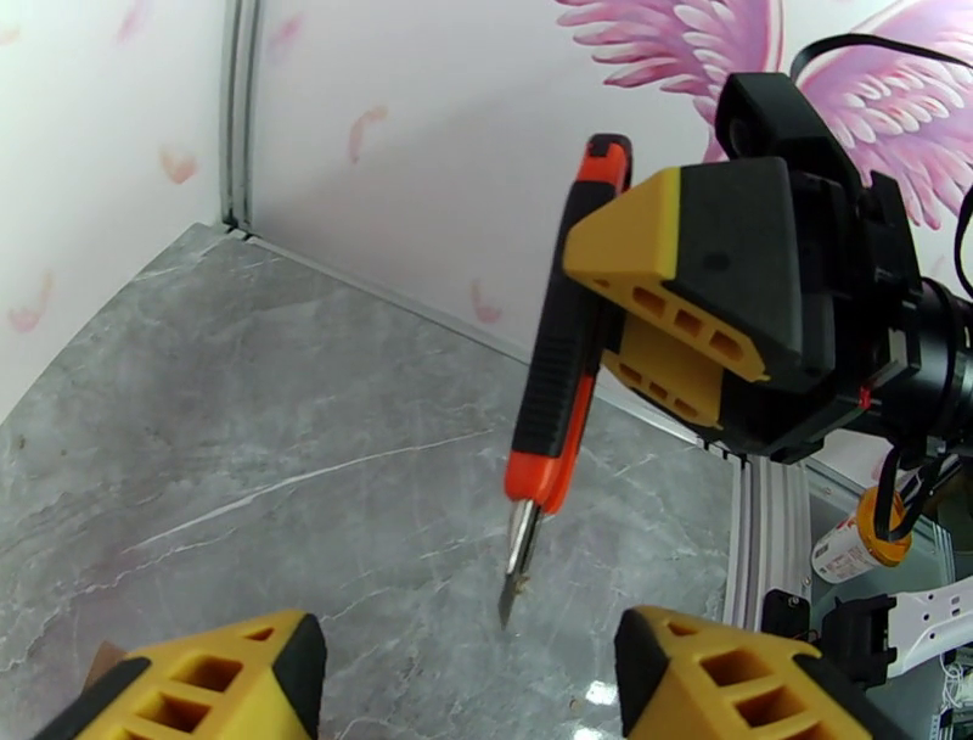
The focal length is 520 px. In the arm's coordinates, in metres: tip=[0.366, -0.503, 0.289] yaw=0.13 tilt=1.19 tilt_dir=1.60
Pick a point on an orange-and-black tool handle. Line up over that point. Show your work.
Orange-and-black tool handle: pixel (566, 360)
Where the gripper would land: (379, 704)
Error right in the image ~ 0.022 m
Error up in the image ~ 0.072 m
Image right, in the arm's axes = (cos(yaw), sin(yaw)) = (cos(0.13), sin(0.13)) = (0.992, 0.130)
Image up, in the arm's axes = (-sin(yaw), cos(yaw)) = (-0.130, 0.992)
Move = error right * image right + error up * image up = 0.022 * (0.992, 0.130) + 0.072 * (-0.130, 0.992) = (0.012, 0.074) m
Target = tip + move = (0.366, -0.503) + (0.012, 0.074) = (0.378, -0.429) m
Distance to move = sqrt(0.012**2 + 0.074**2) = 0.075 m
Lined up before moving (within 0.02 m)? 0.075 >= 0.02, so no
